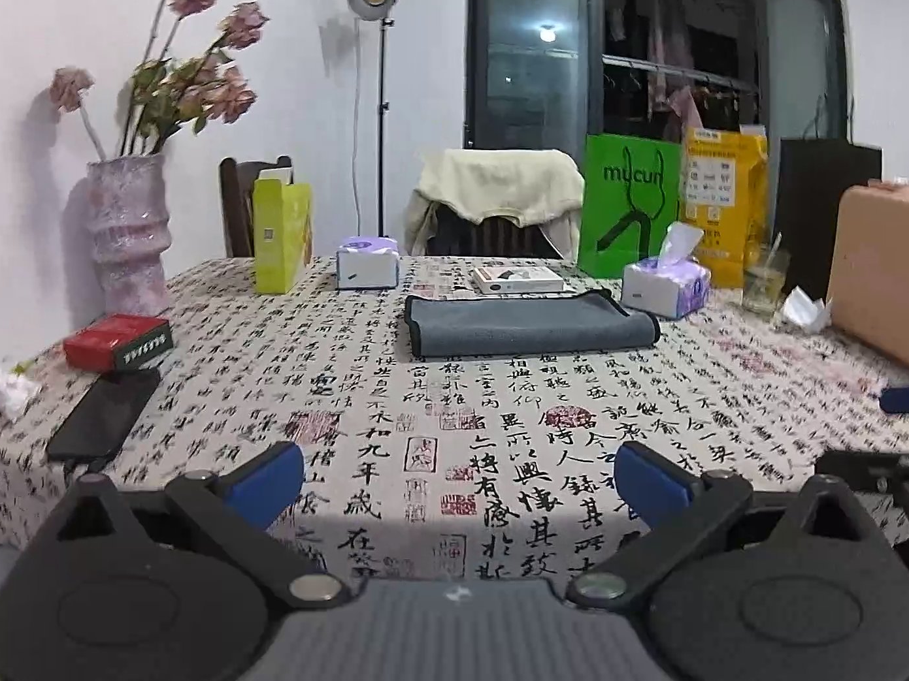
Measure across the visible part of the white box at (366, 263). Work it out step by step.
Physical span ≈ 10.0 cm
Endpoints: (336, 263), (399, 263)
Span in pixels = 399 - 336 = 63 px
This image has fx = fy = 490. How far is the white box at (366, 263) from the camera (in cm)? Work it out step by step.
Distance = focal length · physical span / span in pixels = 490 · 10.0 / 63 = 77.8 cm
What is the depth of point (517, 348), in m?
0.526
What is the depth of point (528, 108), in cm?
224.9
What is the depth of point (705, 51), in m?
2.990
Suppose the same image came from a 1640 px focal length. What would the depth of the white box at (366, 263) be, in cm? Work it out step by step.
Distance = focal length · physical span / span in pixels = 1640 · 10.0 / 63 = 260.3 cm
